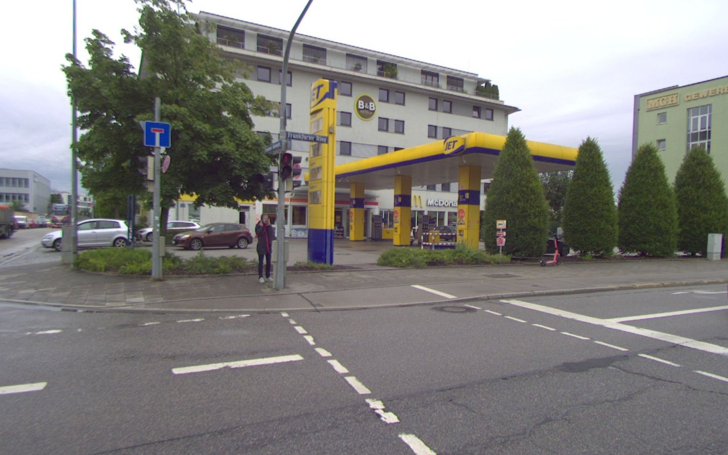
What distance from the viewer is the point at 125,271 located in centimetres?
1249

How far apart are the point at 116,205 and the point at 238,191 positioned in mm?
16630

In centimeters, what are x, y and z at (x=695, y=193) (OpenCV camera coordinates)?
(1864, -182, 2636)

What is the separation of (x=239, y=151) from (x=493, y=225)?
11089 millimetres

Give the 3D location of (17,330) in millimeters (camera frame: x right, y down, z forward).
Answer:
(-5026, 1438, 6689)

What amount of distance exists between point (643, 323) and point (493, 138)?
14674 mm

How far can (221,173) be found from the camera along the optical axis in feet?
44.1

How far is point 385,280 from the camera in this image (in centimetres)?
1259

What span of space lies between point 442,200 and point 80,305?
143 ft

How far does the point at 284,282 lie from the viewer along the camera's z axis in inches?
438

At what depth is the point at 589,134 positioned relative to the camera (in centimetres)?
2221

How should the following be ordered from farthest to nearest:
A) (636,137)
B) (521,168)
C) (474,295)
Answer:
(636,137), (521,168), (474,295)

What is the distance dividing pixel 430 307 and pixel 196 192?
25.6ft

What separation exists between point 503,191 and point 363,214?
1938 centimetres

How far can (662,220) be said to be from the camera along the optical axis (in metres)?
23.5

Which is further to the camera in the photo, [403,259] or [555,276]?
[403,259]

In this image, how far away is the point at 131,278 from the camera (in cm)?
1183

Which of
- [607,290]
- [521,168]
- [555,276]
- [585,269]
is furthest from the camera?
[521,168]

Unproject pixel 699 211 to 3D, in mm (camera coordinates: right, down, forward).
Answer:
(18723, -854, 26110)

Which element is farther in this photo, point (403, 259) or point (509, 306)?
point (403, 259)

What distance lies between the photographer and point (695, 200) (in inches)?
1036

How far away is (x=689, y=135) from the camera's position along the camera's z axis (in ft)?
188

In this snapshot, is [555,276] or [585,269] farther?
[585,269]
